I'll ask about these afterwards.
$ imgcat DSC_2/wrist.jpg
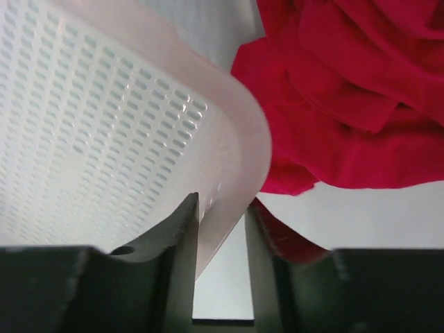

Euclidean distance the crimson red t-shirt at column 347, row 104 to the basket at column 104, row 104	17.9 centimetres
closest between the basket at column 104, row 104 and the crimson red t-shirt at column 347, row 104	the crimson red t-shirt
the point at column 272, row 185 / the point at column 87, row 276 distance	18.5 centimetres
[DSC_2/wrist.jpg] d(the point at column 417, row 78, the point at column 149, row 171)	20.0 centimetres
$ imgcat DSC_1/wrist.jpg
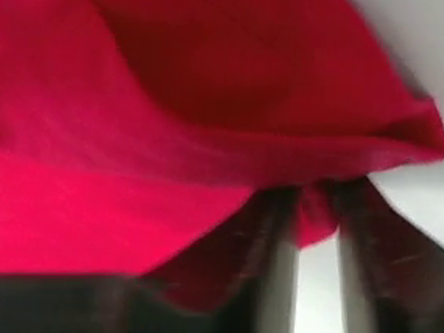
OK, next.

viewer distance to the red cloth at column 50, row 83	13.2 centimetres
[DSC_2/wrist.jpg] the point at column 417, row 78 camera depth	12.9 centimetres
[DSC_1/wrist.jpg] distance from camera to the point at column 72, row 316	3.6 centimetres
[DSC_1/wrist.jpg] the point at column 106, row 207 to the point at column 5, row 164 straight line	2.9 centimetres
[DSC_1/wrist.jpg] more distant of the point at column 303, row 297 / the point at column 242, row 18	the point at column 303, row 297
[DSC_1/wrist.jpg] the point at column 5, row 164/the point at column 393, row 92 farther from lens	the point at column 5, row 164
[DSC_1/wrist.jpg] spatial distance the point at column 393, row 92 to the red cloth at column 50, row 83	7.0 centimetres
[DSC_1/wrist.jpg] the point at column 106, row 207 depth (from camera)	18.1 centimetres
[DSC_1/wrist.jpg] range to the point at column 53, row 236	20.3 centimetres
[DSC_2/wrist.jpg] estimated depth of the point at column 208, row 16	18.5 centimetres
